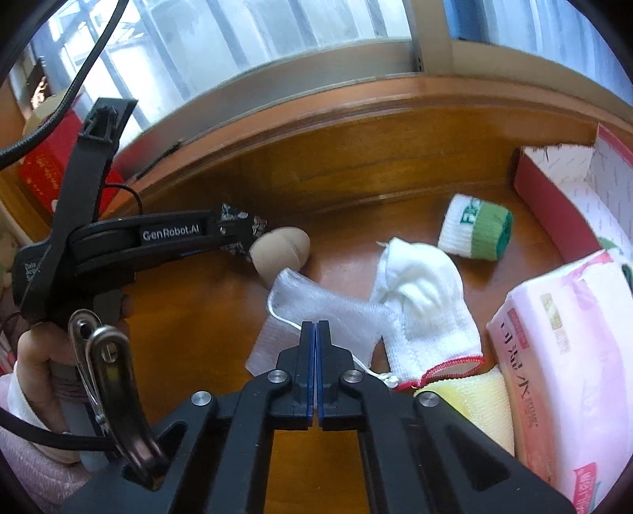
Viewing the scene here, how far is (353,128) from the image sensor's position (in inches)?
6.45

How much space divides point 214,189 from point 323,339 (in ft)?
0.570

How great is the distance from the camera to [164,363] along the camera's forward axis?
0.177 m

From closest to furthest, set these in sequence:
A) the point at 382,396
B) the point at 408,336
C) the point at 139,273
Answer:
the point at 382,396 < the point at 408,336 < the point at 139,273

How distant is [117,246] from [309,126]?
0.155 metres

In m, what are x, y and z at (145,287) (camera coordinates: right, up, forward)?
(-0.214, -0.027, 0.249)

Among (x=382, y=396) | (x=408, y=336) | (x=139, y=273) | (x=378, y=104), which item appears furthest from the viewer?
(x=139, y=273)

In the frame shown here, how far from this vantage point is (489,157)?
0.170 metres

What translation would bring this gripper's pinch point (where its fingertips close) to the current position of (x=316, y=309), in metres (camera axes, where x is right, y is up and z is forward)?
(-0.002, 0.010, 0.014)

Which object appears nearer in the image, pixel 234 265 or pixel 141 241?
pixel 141 241

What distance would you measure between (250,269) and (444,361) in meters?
0.170

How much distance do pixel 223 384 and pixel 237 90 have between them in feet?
1.031

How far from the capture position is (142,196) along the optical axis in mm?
205

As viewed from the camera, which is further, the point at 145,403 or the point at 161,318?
the point at 161,318

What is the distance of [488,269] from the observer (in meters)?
0.147

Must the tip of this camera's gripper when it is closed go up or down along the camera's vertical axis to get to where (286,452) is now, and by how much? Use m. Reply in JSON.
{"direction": "down", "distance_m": 0.078}

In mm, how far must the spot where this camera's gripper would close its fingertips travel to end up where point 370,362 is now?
36

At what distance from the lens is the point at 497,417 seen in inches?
2.87

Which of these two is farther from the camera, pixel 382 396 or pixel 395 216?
pixel 395 216

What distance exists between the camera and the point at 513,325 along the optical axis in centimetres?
8.4

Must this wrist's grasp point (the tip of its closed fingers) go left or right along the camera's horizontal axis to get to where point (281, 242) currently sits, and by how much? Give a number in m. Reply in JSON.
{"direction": "left", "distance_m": 0.026}

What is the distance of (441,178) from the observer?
194mm

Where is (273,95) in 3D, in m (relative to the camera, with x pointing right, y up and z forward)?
(-0.053, 0.207, 0.240)

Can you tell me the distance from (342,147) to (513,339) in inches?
6.90

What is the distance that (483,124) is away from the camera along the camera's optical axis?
147mm

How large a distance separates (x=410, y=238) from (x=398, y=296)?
6.7 cm

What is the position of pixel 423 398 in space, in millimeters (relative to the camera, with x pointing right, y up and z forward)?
(33, -42, 64)
